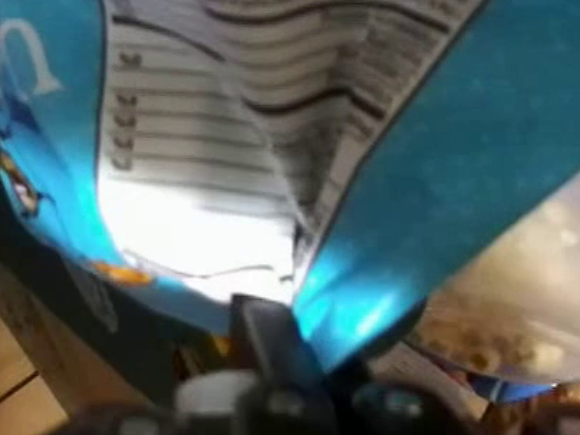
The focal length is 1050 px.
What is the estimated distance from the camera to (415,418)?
0.420ft

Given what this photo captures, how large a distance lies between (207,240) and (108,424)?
0.154ft

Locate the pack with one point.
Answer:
[307, 35]

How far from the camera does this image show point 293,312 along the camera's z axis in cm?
15.8

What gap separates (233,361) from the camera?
155mm

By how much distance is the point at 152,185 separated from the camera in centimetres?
15.6

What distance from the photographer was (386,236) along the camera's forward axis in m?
0.148

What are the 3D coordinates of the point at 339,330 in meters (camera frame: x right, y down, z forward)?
(0.006, 0.016, 0.149)

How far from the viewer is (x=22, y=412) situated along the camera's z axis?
1346mm

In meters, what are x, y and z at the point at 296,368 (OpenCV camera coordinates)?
(0.001, 0.020, 0.140)

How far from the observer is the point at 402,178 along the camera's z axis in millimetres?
143

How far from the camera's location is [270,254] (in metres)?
0.159
